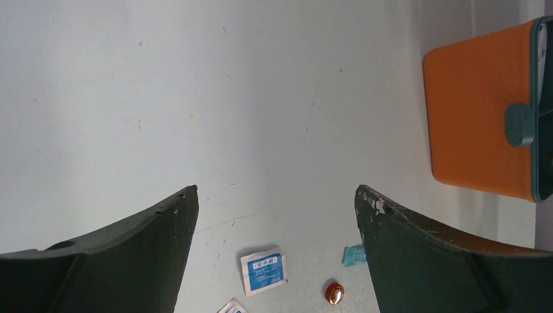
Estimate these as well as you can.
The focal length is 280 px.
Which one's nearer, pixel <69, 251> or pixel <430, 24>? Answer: Pixel <69, 251>.
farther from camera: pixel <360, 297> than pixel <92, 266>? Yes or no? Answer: Yes.
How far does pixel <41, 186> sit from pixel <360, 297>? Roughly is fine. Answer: 38cm.
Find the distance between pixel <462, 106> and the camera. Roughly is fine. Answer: 37cm.
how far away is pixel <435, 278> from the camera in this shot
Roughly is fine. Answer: 7cm.
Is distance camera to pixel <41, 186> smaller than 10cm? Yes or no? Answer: No.
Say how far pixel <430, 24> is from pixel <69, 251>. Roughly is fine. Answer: 49cm.
